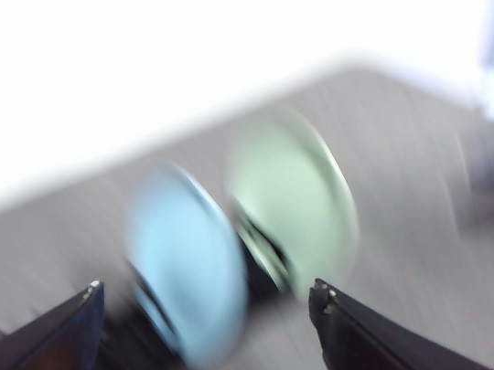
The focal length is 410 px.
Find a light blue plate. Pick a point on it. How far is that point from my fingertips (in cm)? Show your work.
Where the fingertips would meet: at (207, 294), depth ≈ 13.3 cm
Light blue plate: at (187, 258), depth ≈ 48.0 cm
Ahead = object depth − fingertip depth = 48.0 − 13.3 = 34.7 cm
Right of the fingertips ≈ -2.3 cm
Down from the fingertips ≈ 2.8 cm
Distance = √(ahead² + right² + down²) = √(34.7² + (-2.3)² + 2.8²) = 34.9 cm
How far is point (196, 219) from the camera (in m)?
0.464
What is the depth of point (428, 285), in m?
0.529
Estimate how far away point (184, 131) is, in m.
0.827
